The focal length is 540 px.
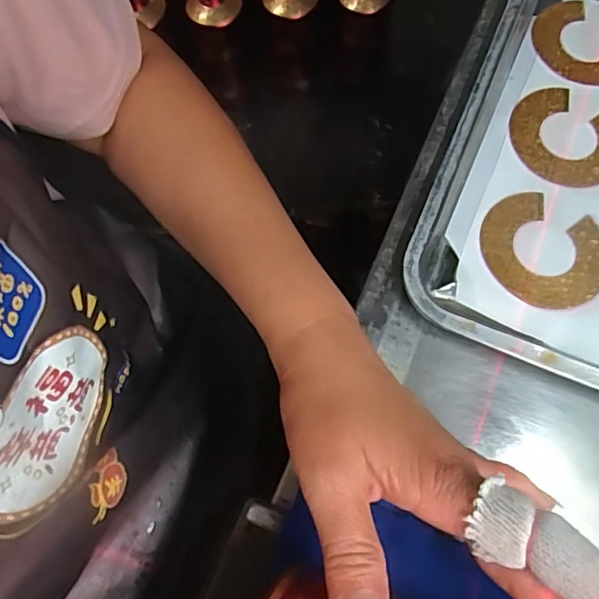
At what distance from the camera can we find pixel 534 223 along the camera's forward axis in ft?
1.187

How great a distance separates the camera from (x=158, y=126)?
294 millimetres

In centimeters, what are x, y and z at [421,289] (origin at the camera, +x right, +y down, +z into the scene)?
(7.5, -0.7, 32.7)

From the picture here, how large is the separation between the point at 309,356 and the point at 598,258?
23.1 cm

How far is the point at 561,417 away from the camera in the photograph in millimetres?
319

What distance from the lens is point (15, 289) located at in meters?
0.213

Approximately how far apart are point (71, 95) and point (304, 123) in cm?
61.8

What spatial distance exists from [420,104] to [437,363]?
582mm

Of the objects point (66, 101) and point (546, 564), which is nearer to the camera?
point (546, 564)

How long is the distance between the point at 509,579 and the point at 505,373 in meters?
0.140

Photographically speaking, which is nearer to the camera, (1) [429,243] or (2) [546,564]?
(2) [546,564]

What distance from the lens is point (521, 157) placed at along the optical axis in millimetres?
381

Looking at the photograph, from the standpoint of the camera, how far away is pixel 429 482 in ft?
0.673

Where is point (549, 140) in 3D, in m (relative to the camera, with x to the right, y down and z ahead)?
(0.182, -0.117, 0.385)

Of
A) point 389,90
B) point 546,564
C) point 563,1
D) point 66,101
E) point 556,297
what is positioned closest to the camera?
point 546,564

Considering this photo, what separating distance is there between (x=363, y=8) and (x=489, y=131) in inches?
17.24

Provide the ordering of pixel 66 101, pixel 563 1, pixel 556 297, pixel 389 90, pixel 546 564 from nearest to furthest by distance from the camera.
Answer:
pixel 546 564 < pixel 66 101 < pixel 556 297 < pixel 563 1 < pixel 389 90

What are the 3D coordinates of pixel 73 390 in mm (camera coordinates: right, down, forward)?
(-104, 41, 258)

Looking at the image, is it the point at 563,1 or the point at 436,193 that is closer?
the point at 436,193

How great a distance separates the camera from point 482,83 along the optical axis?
0.381m

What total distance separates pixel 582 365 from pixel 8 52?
0.334m

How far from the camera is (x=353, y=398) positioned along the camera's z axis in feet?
0.729

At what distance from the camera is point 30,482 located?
25.3 centimetres
